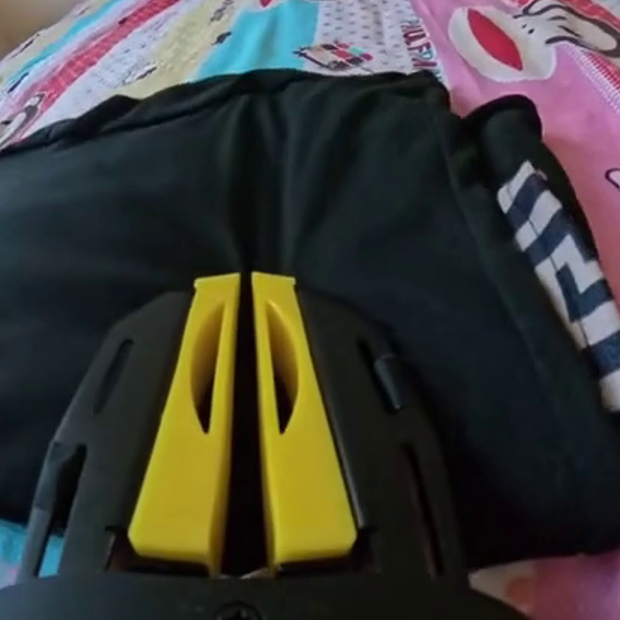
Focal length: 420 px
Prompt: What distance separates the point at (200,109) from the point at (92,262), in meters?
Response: 0.136

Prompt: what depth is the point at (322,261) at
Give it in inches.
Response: 5.9

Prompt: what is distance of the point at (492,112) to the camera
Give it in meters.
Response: 0.171

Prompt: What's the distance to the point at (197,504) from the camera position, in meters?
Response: 0.063

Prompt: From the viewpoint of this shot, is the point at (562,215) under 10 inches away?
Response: yes

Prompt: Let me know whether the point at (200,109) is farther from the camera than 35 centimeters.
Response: no

